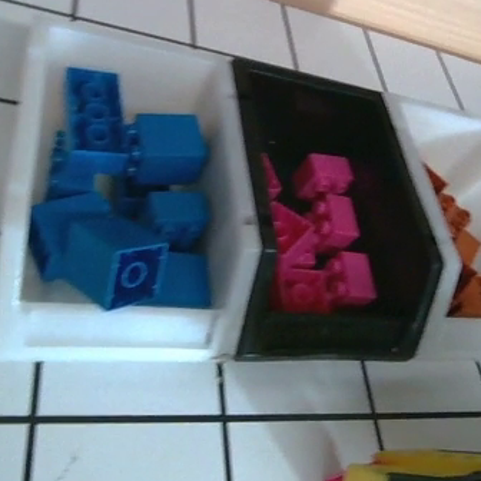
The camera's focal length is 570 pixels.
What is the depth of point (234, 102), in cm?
34.2
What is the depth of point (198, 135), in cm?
34.2
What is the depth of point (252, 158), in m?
0.32
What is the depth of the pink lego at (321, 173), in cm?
42.0
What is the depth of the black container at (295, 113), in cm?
37.9
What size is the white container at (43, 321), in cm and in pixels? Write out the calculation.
Physical span ≈ 18.4 cm
Opposite edges: (120, 359), (144, 39)
Apparent span = √((144 - 120)² + (359 - 39)²) = 321 px
